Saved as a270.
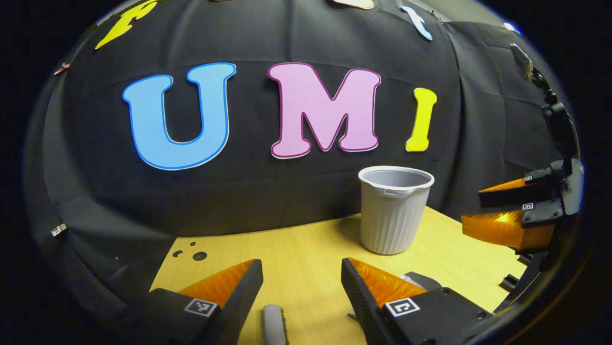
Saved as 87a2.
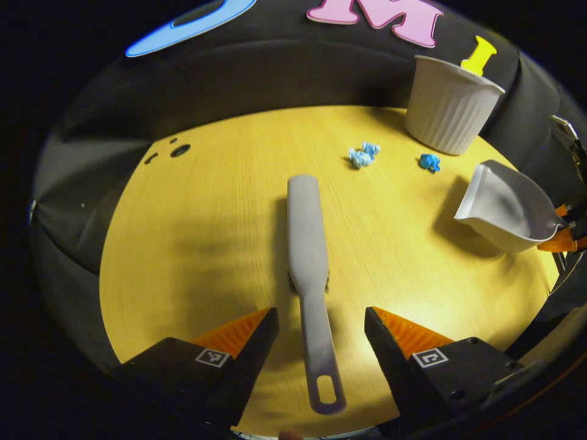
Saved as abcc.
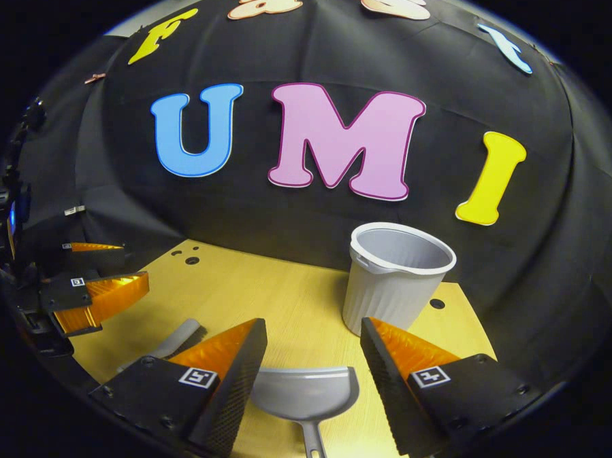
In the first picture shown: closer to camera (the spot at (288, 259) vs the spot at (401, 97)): The spot at (288, 259)
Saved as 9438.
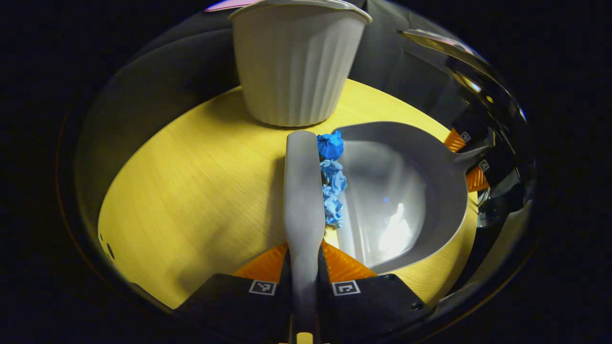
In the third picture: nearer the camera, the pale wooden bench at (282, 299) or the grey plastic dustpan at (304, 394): The grey plastic dustpan
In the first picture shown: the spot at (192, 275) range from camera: 16.0 inches
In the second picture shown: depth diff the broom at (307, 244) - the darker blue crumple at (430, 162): -4.5 inches
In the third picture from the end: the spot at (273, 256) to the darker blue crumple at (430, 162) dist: 12.5 inches
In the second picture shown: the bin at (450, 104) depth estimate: 8.5 inches
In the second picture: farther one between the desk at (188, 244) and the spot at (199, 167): The spot at (199, 167)
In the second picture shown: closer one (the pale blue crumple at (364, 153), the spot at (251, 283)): The spot at (251, 283)
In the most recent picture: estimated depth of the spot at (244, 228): 6.0 inches
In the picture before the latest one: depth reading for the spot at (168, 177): 23.4 inches
